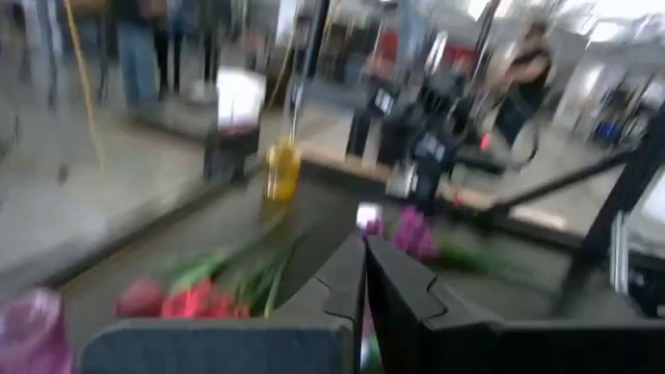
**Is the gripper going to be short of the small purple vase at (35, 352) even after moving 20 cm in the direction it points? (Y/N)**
N.

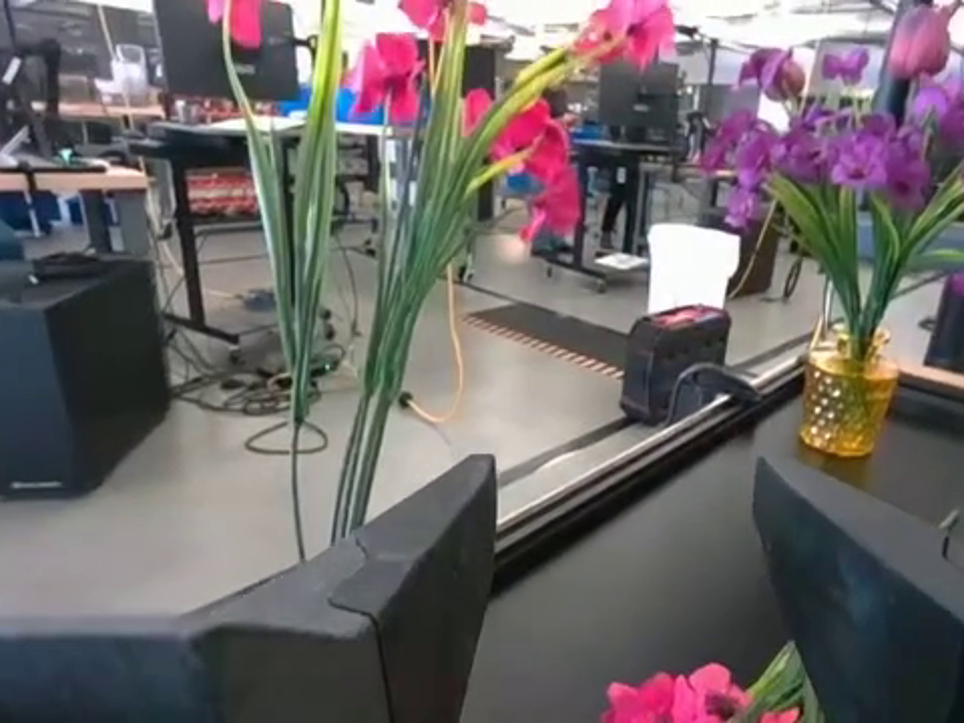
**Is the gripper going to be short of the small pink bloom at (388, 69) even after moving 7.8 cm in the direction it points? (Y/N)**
Y.

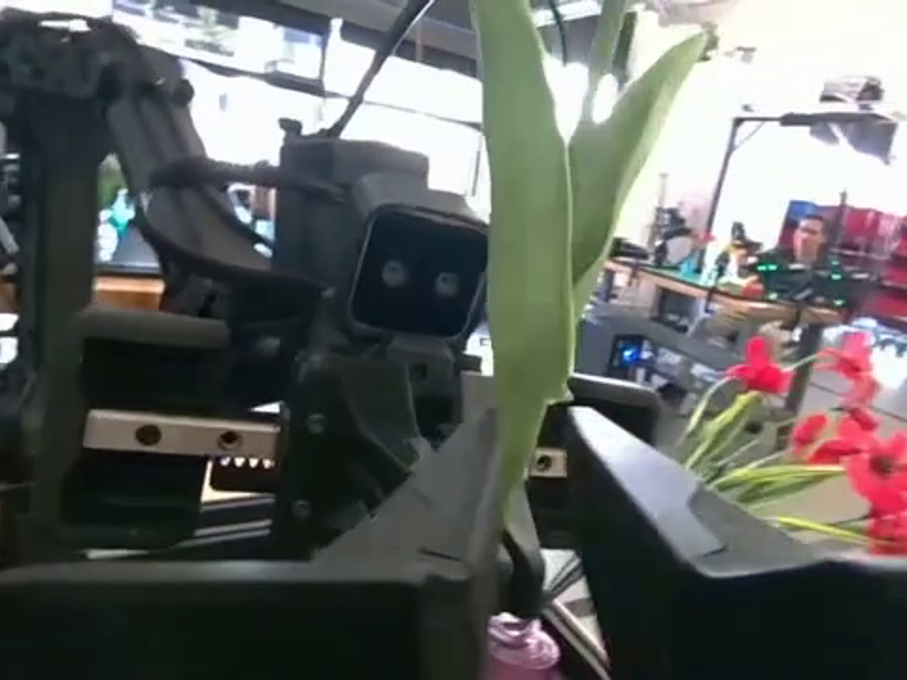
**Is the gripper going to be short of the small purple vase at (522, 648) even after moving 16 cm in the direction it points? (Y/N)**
Y.

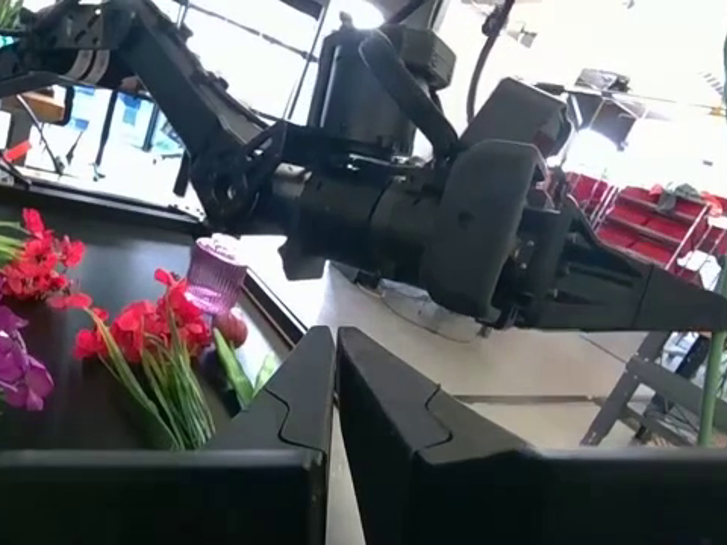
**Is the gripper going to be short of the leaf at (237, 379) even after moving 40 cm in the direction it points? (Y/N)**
N.

